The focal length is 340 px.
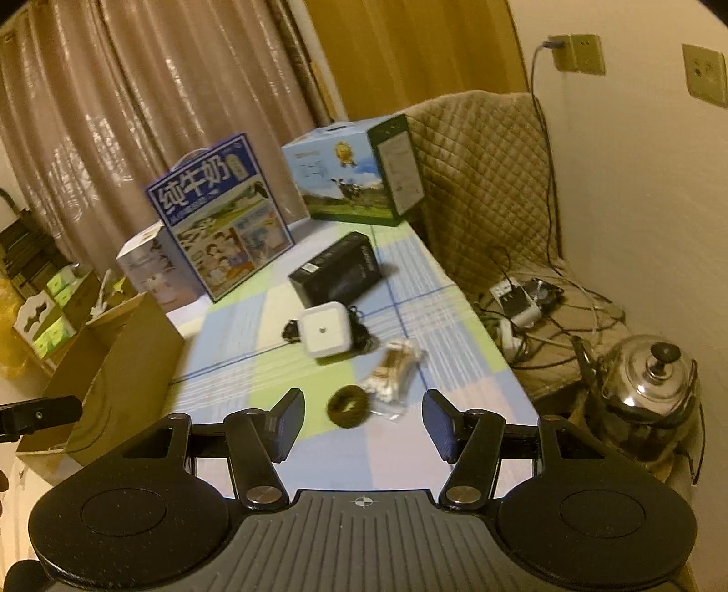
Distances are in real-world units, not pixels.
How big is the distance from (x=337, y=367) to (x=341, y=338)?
0.038 m

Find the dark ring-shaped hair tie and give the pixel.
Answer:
(348,405)

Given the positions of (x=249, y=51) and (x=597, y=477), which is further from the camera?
(x=249, y=51)

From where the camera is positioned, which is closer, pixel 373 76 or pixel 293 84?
pixel 373 76

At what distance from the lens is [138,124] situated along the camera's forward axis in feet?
3.866

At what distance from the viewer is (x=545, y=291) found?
0.794 metres

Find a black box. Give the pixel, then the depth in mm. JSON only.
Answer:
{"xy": [339, 269], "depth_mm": 483}

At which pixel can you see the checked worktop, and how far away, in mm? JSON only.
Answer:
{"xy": [410, 301], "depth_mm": 481}

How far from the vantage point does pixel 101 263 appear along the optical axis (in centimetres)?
159.4

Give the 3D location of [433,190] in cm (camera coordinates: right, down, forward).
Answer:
(16.5, -30.4, 77.9)

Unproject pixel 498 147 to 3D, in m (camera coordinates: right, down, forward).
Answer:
(0.337, -0.423, 0.740)

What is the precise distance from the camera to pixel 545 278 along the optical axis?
2.813ft

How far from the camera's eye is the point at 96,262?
1583 millimetres

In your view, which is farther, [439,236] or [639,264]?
[439,236]

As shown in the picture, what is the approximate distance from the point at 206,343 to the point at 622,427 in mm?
746

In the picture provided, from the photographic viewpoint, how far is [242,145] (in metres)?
0.581

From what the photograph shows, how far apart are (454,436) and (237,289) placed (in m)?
0.663

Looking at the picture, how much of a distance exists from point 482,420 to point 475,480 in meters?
0.029

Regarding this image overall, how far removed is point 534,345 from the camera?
2.356 feet

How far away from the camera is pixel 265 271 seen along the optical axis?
2.274 ft
